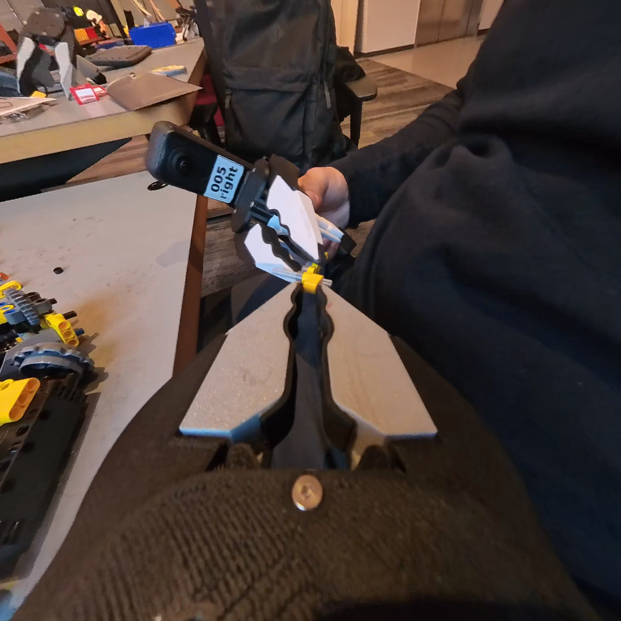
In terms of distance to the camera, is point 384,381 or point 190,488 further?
point 384,381

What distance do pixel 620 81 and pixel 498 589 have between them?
15.6cm

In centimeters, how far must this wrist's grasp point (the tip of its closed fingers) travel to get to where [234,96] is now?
86.8

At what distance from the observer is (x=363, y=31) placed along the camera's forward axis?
3.849 metres

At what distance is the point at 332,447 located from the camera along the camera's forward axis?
8.07 inches

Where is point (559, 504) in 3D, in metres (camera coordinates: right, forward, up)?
(0.093, 0.097, -0.073)

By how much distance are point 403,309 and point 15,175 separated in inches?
26.10

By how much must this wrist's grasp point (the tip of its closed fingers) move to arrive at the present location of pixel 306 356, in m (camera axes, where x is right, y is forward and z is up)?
(-0.004, 0.099, -0.060)

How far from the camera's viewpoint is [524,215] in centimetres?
10.6

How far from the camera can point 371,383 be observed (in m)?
0.077

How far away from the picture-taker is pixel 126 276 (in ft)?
0.858

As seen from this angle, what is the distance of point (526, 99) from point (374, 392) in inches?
5.81

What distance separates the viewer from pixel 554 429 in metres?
0.094

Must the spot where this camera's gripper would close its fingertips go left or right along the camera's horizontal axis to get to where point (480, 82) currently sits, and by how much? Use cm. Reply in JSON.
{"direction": "right", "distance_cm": 9.6}

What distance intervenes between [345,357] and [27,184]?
2.220ft

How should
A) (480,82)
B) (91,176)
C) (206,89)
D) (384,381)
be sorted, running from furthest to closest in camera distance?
(206,89), (91,176), (480,82), (384,381)

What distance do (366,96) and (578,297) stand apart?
95.9 centimetres

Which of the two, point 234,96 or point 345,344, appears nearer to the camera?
point 345,344

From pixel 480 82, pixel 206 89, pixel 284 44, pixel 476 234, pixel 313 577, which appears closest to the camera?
pixel 313 577

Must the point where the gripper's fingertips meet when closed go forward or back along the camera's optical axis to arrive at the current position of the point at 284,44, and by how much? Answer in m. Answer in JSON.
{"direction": "forward", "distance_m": 0.544}

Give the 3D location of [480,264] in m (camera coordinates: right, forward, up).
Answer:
(0.073, 0.112, 0.020)

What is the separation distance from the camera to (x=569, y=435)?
91 millimetres

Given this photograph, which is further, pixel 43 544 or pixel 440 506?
pixel 43 544

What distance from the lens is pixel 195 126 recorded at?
0.772m

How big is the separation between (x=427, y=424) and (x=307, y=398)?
0.183 meters

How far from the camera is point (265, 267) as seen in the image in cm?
20.5

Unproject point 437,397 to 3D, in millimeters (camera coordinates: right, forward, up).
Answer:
(35, 72, -24)
